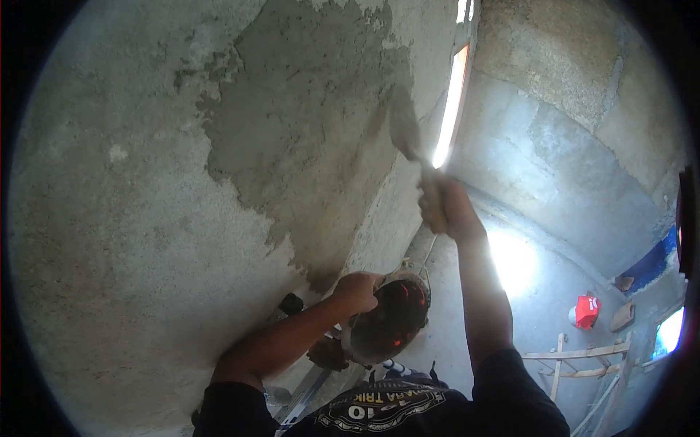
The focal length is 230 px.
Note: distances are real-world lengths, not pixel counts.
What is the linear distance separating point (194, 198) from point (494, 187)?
2.853 meters

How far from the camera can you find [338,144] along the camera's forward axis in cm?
34.1

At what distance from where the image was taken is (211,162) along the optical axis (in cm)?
17.2

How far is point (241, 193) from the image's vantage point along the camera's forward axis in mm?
223

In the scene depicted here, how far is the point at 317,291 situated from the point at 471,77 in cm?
225.4

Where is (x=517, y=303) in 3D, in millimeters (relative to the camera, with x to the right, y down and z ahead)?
(1842, 889, 1850)

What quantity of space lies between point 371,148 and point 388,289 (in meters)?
0.451

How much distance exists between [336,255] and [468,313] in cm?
35.8

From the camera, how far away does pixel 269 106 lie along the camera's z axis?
198 mm

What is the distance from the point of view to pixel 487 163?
2.174 meters

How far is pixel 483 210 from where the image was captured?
7.969 feet

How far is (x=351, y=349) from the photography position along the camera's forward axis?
0.500 metres

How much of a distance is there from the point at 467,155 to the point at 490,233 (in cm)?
97.6

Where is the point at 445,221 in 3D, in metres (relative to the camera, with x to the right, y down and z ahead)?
(0.161, -0.003, 0.355)

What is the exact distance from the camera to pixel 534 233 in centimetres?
203.1

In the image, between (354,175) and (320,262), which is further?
(320,262)

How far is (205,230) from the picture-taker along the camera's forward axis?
19.8cm

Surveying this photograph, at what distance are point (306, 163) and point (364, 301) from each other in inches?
11.42

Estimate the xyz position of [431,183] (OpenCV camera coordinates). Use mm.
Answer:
(137, -67, 359)
